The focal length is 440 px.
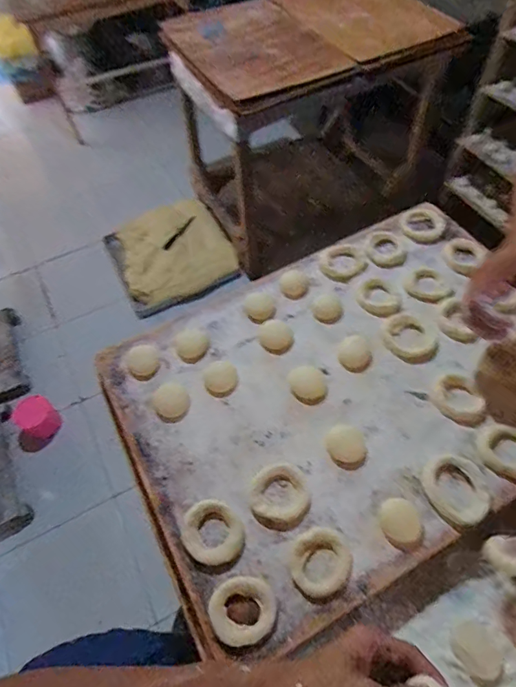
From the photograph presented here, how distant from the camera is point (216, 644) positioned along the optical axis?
17.00 inches

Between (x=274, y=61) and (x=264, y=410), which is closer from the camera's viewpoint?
(x=264, y=410)

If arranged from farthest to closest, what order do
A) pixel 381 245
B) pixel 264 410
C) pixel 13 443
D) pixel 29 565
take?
pixel 13 443 → pixel 29 565 → pixel 381 245 → pixel 264 410

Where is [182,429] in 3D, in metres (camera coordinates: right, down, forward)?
(-0.096, 0.109, 0.555)

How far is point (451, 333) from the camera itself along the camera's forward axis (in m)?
0.595

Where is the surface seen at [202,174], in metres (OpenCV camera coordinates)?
(-0.282, -0.856, 2.207)

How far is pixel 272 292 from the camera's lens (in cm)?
65.2

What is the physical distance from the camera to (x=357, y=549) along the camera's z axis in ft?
1.530

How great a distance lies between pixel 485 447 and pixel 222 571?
0.331m

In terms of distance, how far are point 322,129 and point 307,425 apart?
1.513 m

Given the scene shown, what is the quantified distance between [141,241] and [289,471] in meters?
1.678

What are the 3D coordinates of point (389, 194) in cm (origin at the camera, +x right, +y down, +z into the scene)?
(58.9, -67.1, 196.1)

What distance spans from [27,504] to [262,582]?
1.321m

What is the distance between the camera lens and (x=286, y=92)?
1532 mm

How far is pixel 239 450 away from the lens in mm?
532

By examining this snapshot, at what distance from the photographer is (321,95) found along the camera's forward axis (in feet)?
5.230

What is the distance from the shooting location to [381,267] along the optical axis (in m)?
0.671

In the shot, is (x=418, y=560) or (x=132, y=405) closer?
(x=418, y=560)

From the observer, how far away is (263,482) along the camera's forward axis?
19.93 inches

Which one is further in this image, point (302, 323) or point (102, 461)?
point (102, 461)

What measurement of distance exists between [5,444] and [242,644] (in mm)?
1440

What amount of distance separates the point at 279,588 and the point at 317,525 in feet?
0.243

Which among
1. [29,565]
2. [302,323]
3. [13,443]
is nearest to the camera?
[302,323]
